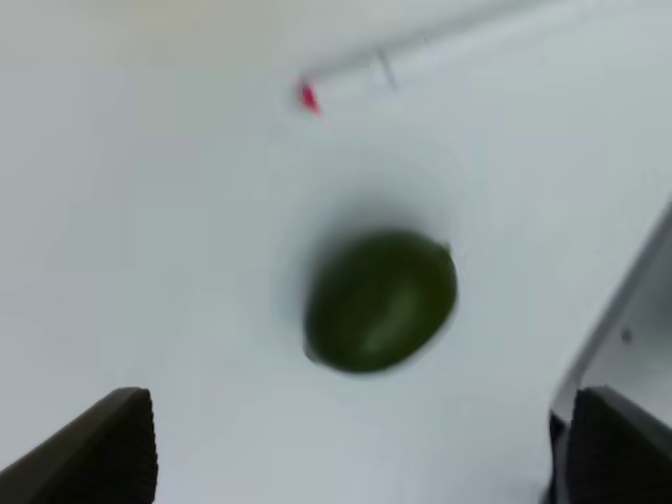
depth of the spot at (307, 33): 27.4 cm
the spot at (349, 391) distance from the spot at (418, 209): 10.6 cm
the spot at (280, 81) camera range: 28.1 cm
